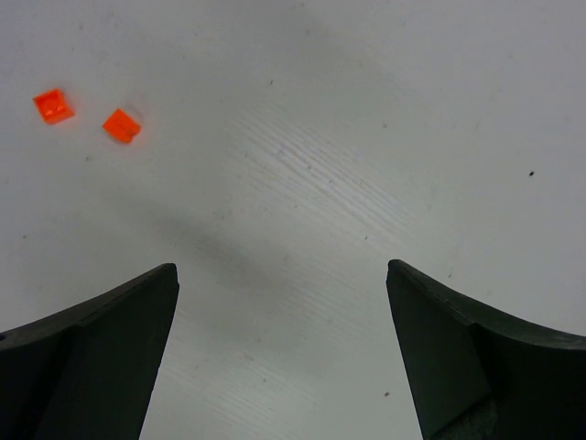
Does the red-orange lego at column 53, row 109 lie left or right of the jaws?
Left
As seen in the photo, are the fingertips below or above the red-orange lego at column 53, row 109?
Below
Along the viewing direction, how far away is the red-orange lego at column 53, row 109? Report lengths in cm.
Approx. 22.1 cm
